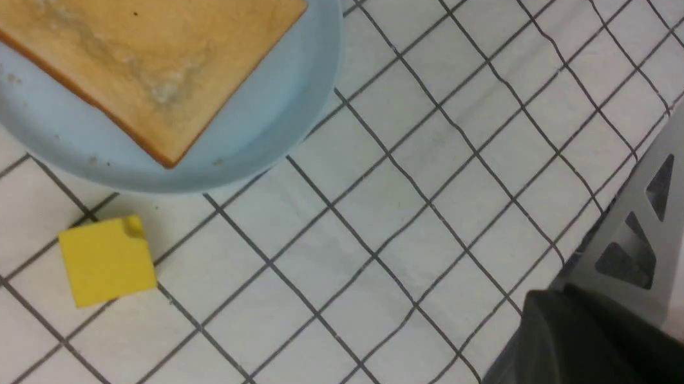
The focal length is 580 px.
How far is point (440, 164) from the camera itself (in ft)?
1.179

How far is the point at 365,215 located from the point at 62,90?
0.565 ft

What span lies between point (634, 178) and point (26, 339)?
0.480 meters

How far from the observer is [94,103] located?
280mm

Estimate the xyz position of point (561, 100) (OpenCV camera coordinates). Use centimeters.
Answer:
(14.9, -6.2, 39.8)

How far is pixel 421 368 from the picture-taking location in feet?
1.100

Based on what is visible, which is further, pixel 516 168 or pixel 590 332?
pixel 516 168

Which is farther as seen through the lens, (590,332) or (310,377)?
(310,377)

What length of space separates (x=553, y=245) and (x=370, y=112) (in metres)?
0.148

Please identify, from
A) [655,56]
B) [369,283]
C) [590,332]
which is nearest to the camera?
[590,332]

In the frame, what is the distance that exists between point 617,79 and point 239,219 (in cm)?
28.9

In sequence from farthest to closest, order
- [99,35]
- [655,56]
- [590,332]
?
[655,56]
[99,35]
[590,332]

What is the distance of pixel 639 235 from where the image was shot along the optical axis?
1.733ft

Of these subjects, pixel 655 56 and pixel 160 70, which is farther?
pixel 655 56

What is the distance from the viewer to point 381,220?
340 mm

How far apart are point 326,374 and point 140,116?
166mm

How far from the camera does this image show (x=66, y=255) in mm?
250

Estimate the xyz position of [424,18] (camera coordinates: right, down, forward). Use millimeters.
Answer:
(53, -110, 370)

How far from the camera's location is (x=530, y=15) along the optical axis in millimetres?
400

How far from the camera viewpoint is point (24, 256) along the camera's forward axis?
0.274 metres

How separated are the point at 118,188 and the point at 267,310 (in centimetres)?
10.0

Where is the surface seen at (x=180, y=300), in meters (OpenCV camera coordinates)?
(-0.082, 0.055, 0.296)

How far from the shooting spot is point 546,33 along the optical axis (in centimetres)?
40.2
